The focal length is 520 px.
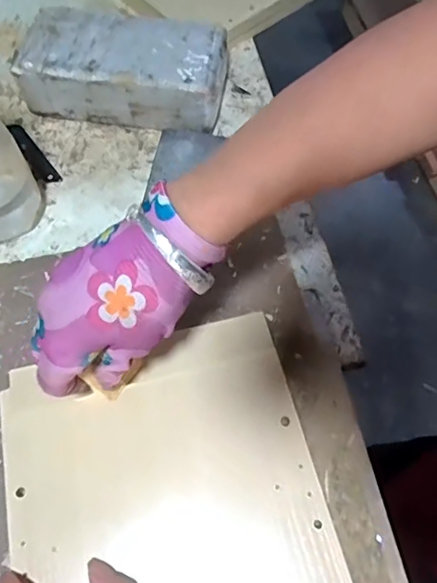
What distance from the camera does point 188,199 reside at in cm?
27.0

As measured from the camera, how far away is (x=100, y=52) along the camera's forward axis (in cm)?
51.1

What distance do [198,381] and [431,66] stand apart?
245 millimetres

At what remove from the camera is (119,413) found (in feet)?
1.168

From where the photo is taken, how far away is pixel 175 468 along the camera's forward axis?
0.343m

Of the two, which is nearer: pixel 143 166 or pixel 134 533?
pixel 134 533

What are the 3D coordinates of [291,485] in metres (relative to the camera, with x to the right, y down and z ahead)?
(0.047, 0.124, 0.339)

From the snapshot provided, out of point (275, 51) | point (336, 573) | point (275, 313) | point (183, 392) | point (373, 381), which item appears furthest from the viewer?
point (275, 51)

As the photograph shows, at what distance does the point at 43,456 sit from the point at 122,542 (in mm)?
76

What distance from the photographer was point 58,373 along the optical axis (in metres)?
0.293

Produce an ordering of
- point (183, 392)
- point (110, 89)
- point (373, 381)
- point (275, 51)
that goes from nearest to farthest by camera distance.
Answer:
point (183, 392) → point (110, 89) → point (373, 381) → point (275, 51)

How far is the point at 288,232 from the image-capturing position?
491 mm

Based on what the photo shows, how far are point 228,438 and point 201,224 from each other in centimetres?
15.7

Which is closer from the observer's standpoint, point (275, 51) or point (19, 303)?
point (19, 303)

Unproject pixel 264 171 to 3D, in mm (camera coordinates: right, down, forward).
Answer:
(24, -63, 269)

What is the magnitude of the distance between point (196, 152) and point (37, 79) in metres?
0.179

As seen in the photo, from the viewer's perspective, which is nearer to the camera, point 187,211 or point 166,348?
point 187,211

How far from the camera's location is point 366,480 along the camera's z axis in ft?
1.275

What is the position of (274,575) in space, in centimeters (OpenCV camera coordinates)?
(3.4, 17.2, 32.3)

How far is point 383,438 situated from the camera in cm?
128.1

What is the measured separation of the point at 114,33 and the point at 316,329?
1.207 ft

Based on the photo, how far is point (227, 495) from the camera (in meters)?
0.339

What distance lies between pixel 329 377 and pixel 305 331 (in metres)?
0.043
